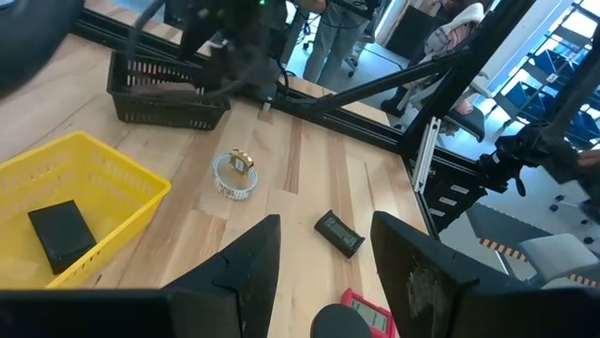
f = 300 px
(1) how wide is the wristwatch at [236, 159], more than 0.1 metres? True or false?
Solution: False.
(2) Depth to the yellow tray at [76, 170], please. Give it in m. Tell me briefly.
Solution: Around 0.310 metres.
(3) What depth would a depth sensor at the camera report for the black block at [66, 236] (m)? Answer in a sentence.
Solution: It's roughly 0.263 metres from the lens.
